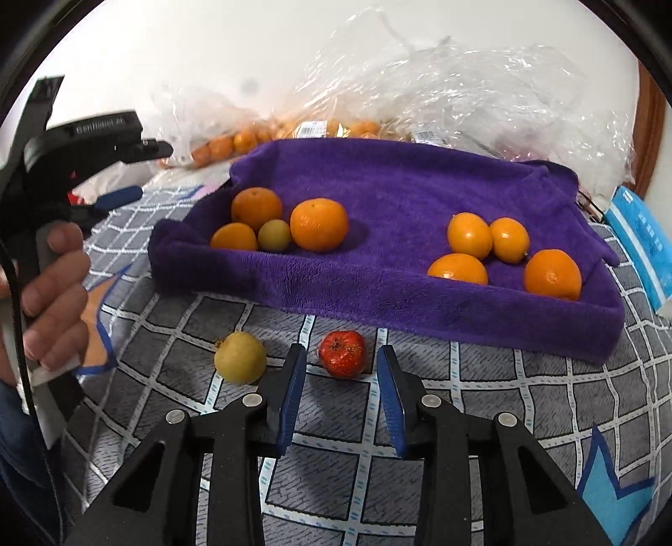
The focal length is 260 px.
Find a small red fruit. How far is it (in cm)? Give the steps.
Pixel: (341, 354)
Opposite edges: (317, 354), (366, 354)
Apparent span = 366 - 317 = 49 px
Real span ~ 2.3 cm
Depth = focal length * real span / apparent span = 260 * 2.3 / 49 = 12.2 cm
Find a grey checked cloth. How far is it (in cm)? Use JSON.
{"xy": [336, 462], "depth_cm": 9.6}
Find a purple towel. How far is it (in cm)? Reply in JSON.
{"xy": [420, 303], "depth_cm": 12.3}
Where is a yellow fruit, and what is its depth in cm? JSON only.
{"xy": [240, 357], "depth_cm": 11.4}
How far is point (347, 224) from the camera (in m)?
0.175
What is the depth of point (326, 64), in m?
0.263
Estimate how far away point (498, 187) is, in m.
0.228
